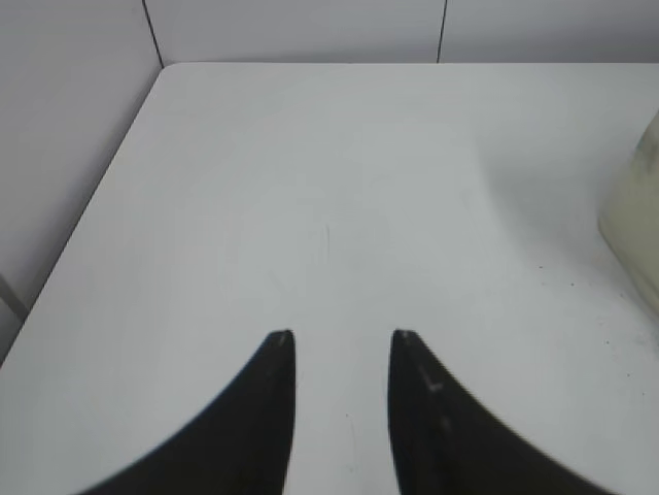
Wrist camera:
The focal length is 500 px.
Q1. Measure how far the bag at <633, 222> is from the gripper's fingertips.
A1. Distance is 38.3 cm.

